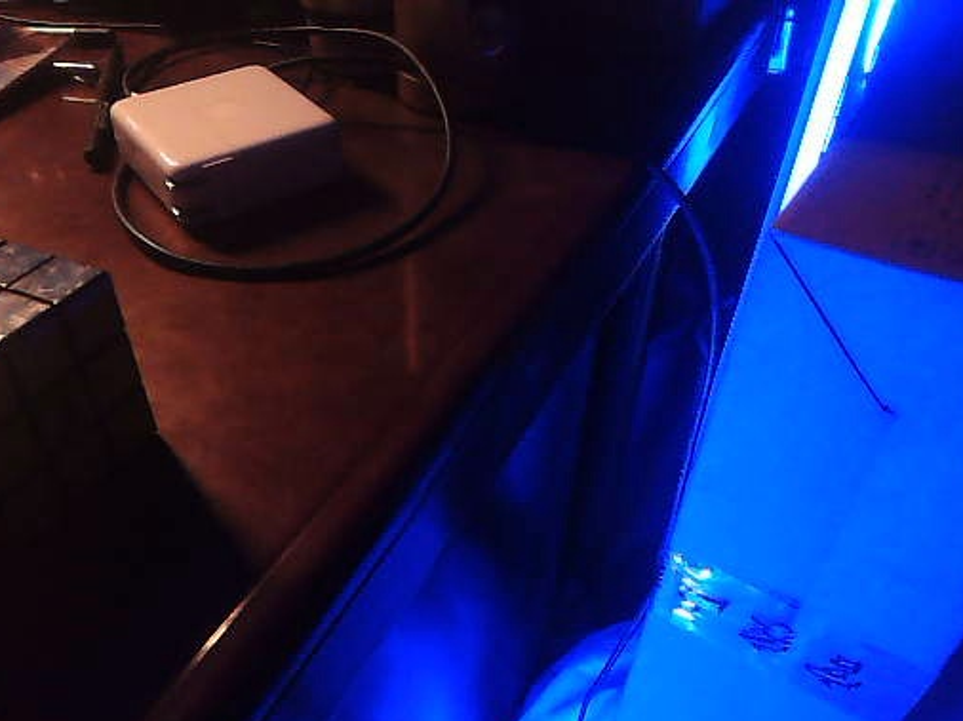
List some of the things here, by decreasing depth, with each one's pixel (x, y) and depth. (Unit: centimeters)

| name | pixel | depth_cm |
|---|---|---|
| black cable | [139, 75] | 49.0 |
| black pen | [99, 149] | 41.3 |
| white power adapter | [225, 145] | 35.6 |

